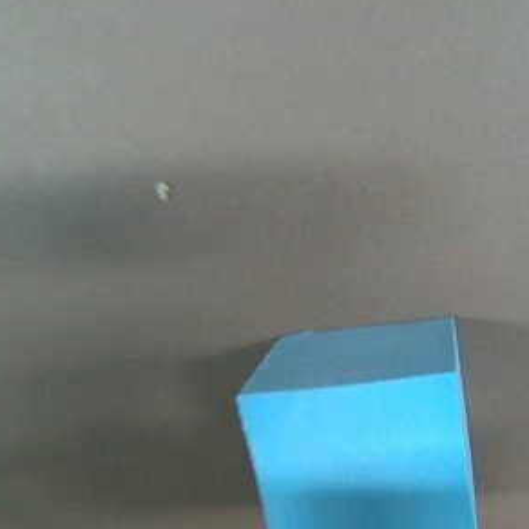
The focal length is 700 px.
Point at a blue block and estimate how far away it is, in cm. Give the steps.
Pixel: (354, 410)
Edges: (253, 464), (467, 442)
Size in pixels = √((467 - 253)² + (464 - 442)²) = 215 px
Real size ≈ 5.8 cm
Depth = focal length · real size / size in pixels = 700 · 5.8 / 215 = 18.9 cm
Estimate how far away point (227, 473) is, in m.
0.27
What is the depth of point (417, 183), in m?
0.23
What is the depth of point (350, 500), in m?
0.19
